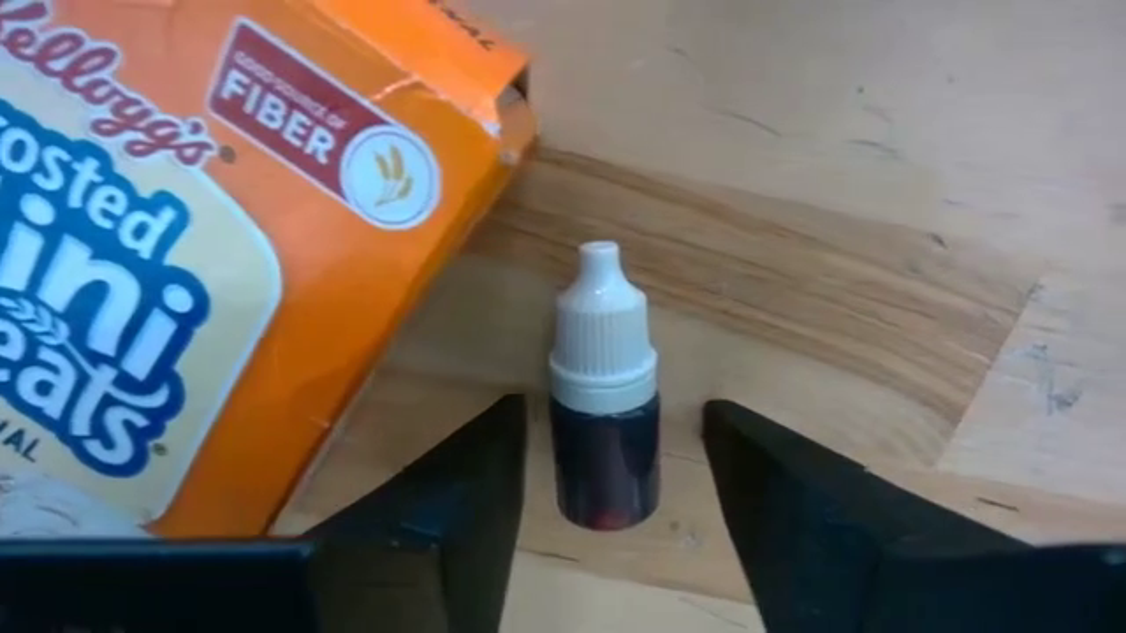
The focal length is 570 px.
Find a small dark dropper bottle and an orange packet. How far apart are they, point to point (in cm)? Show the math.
Small dark dropper bottle: at (604, 354), depth: about 8.4 cm
Orange packet: at (264, 148), depth: about 5.3 cm
Gap in the image plane: about 4.0 cm
Depth gap = 8.4 - 5.3 = 3.1 cm
Total distance = sqrt(gap in the image plane^2 + depth gap^2) = sqrt(4.0^2 + 3.1^2) = 5.1 cm
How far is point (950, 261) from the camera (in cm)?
9.2
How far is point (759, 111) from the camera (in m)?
0.085
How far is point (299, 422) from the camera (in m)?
0.060
